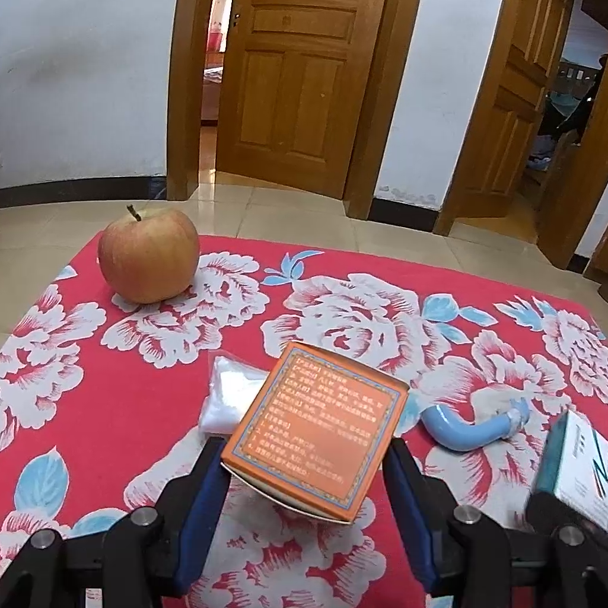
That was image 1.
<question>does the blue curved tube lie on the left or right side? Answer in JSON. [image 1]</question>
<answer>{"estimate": "right"}</answer>
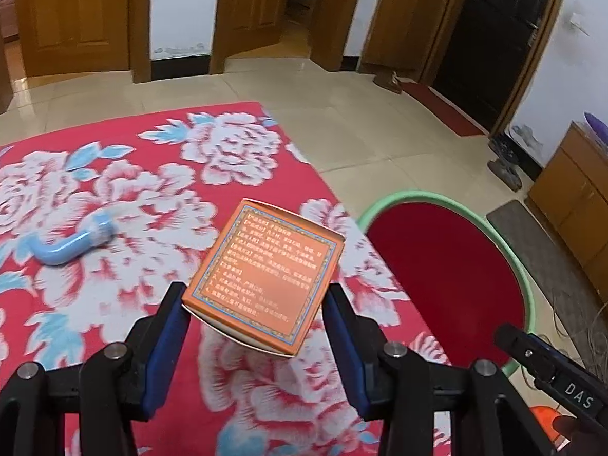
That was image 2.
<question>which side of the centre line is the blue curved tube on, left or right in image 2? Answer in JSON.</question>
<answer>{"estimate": "left"}</answer>
